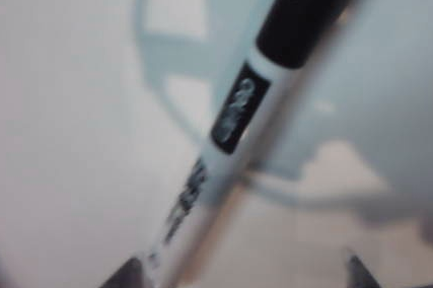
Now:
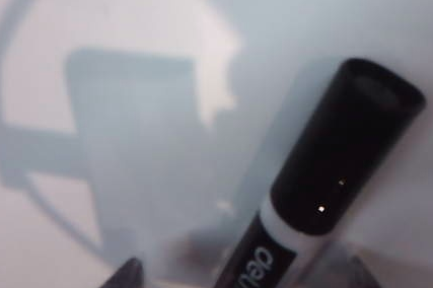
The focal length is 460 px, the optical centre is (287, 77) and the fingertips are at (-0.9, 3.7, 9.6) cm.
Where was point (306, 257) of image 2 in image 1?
[280, 85]
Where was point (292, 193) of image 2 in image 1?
[270, 33]
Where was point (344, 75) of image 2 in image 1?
out of view
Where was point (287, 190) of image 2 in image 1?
[267, 32]
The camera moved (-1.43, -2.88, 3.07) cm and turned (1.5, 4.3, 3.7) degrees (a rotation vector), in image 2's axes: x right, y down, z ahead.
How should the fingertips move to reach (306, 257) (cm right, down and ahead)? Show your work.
In image 1: (280, 85)
Lens distortion: small
Corrected for the turn = (280, 85) rotated by (-1.5, -4.3, -3.7) degrees = (246, 99)
Disparity in y = 99 − 257 = -158 px
Pixels from centre = 99 − 77 = 22 px
Depth = (focal length × move down − pixels from centre × move ahead) / disparity = (460 × (-2.88) − 22 × 3.07) / (-158) = (-1324.8 − 67.54) / (-158) = -1392.34 / (-158) = 8.8 cm
Right of the camera = (x − centre x) × depth / focal length = (306 − 287) × 8.8 / 460 = 0.4 cm
Down from the camera = (y − centre y) × depth / focal length = (257 − 77) × 8.8 / 460 = 3.4 cm
Offset = (right, down, depth) − fingertips = (0.4, 3.4, 8.8) − (-0.9, 3.7, 9.6) = (1.3, -0.3, -0.8) cm
Between the fingers? yes
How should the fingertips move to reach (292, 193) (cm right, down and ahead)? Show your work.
In image 1: (270, 33)
Lens distortion: small
Corrected for the turn = (270, 33) rotated by (-1.5, -4.3, -3.7) degrees = (233, 47)
Disparity in y = 47 − 193 = -146 px
Pixels from centre = 47 − 77 = -30 px
Depth = (focal length × move down − pixels from centre × move ahead) / disparity = (460 × (-2.88) − (-30) × 3.07) / (-146) = (-1324.8 − (-92.1)) / (-146) = -1232.7 / (-146) = 8.4 cm
Right of the camera = (x − centre x) × depth / focal length = (292 − 287) × 8.4 / 460 = 0.1 cm
Down from the camera = (y − centre y) × depth / focal length = (193 − 77) × 8.4 / 460 = 2.1 cm
Offset = (right, down, depth) − fingertips = (0.1, 2.1, 8.4) − (-0.9, 3.7, 9.6) = (1.0, -1.6, -1.2) cm
Between the fingers? no
